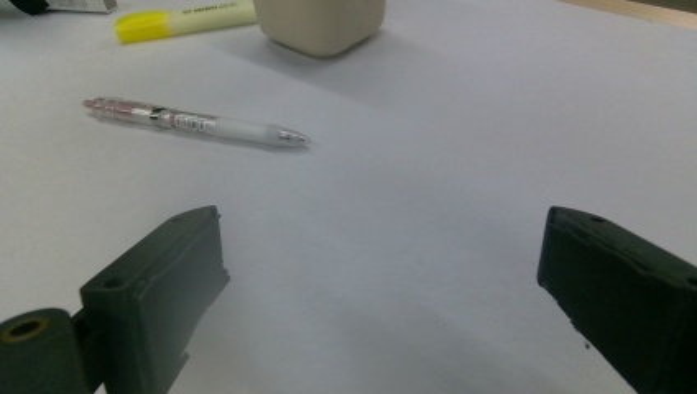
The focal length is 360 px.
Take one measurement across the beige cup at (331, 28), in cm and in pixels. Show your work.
Real size ≈ 8.7 cm
Edges: (262, 28), (377, 28)
Apparent size = 377 - 262 = 115 px
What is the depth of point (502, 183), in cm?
17.6
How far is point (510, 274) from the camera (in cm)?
14.3
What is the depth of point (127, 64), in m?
0.27
